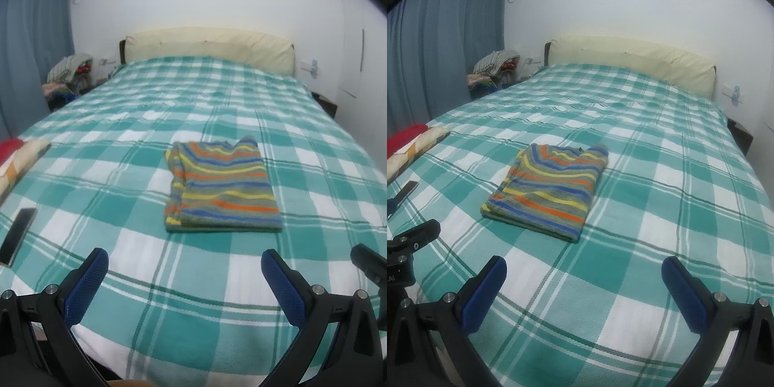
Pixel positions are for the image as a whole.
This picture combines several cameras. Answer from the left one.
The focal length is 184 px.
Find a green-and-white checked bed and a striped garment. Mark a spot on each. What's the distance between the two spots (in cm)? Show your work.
Green-and-white checked bed: at (216, 99), depth ≈ 81.9 cm
Striped garment: at (222, 186), depth ≈ 33.4 cm
Gap across the image ≈ 48.7 cm
Depth gap = 81.9 - 33.4 = 48.5 cm
Distance = sqrt(gap across the image^2 + depth gap^2) = sqrt(48.7^2 + 48.5^2) = 68.7 cm
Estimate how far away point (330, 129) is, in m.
0.567
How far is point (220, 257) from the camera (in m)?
0.252
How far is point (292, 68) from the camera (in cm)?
117.7
